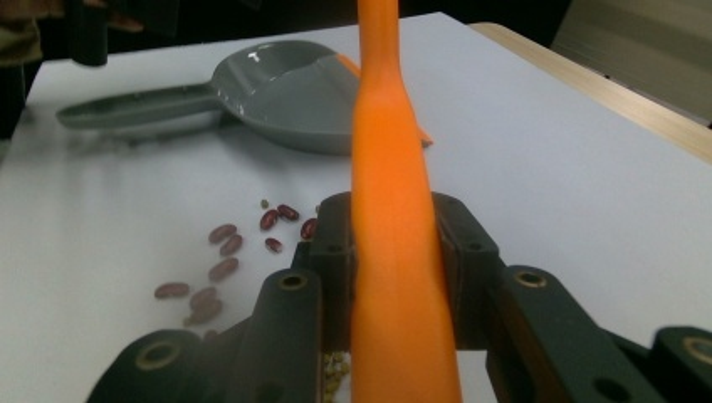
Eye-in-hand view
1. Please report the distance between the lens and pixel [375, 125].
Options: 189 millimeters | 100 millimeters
100 millimeters
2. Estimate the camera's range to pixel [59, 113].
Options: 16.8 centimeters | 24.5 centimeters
24.5 centimeters
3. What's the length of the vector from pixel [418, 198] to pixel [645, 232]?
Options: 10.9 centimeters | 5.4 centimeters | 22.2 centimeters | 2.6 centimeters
22.2 centimeters
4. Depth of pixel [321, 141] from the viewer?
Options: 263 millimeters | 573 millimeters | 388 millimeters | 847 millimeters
263 millimeters
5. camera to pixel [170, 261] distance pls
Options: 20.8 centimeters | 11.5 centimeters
20.8 centimeters
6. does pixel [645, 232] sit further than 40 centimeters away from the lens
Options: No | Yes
No
